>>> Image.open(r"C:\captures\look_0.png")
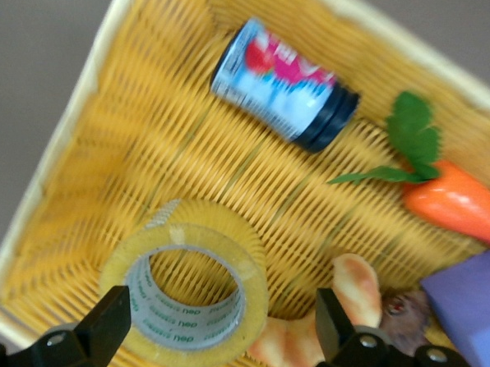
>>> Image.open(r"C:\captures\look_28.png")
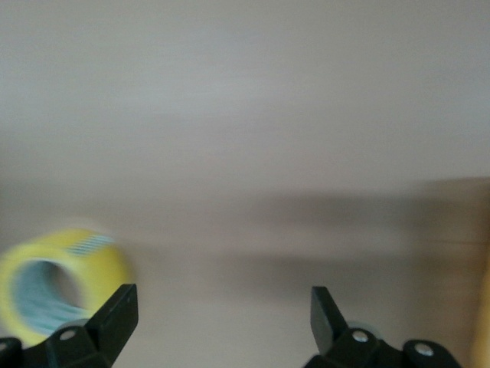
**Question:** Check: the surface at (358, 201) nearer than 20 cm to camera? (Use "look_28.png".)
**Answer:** no

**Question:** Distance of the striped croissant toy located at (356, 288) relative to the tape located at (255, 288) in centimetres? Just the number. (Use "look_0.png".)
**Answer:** 7.9

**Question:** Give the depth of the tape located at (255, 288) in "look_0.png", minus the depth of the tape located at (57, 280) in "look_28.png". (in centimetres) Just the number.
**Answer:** -12.8

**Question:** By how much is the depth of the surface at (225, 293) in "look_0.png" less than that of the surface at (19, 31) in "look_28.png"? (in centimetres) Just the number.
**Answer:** 4.2

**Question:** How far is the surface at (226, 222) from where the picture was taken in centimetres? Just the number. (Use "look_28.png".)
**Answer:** 29.9

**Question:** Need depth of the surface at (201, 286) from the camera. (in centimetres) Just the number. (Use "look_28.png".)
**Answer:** 31.0

